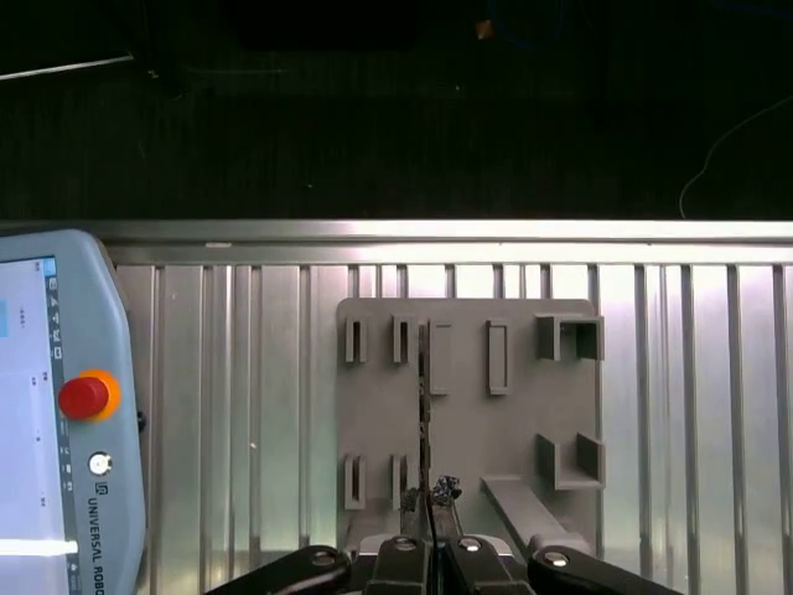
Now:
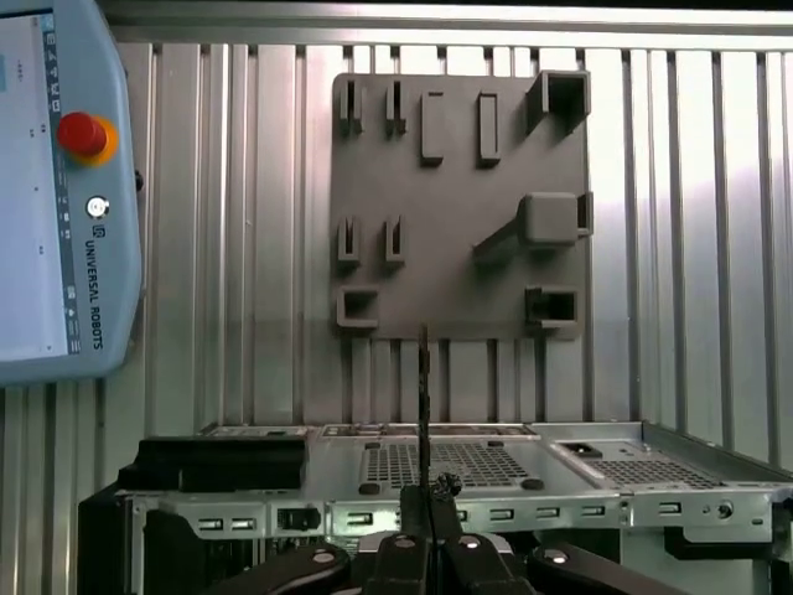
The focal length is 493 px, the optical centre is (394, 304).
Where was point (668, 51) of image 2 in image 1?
[682, 265]
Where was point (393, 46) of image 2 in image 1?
[399, 265]
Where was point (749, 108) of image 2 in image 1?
[765, 323]
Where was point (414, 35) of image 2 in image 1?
[421, 252]
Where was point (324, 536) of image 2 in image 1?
out of view
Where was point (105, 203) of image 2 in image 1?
[108, 459]
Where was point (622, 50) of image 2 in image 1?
[636, 265]
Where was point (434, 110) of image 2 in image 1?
[441, 342]
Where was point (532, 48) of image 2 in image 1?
[542, 264]
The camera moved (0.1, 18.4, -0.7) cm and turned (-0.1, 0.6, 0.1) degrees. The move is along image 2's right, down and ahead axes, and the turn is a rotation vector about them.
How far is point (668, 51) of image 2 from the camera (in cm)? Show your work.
Match in image 1: (682, 265)
Lens distortion: small
Corrected for the turn = (682, 265) rotated by (0.1, -0.6, -0.1) degrees = (675, 264)
Parallax in y = 264 − 51 = 213 px
Pixels from centre = 264 − 304 = -40 px
Depth = (focal length × move down − pixels from centre × move ahead) ÷ parallax = (493 × 18.4 − (-40) × (-0.7)) ÷ 213 = (9071.2 − 28) ÷ 213 = 9043.2 ÷ 213 = 42.5 cm
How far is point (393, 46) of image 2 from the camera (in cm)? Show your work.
Match in image 1: (399, 265)
Lens distortion: small
Corrected for the turn = (399, 265) rotated by (0.1, -0.6, -0.1) degrees = (394, 264)
Parallax in y = 264 − 46 = 218 px
Pixels from centre = 264 − 304 = -40 px
Depth = (focal length × move down − pixels from centre × move ahead) ÷ parallax = (493 × 18.4 − (-40) × (-0.7)) ÷ 218 = (9071.2 − 28) ÷ 218 = 9043.2 ÷ 218 = 41.5 cm
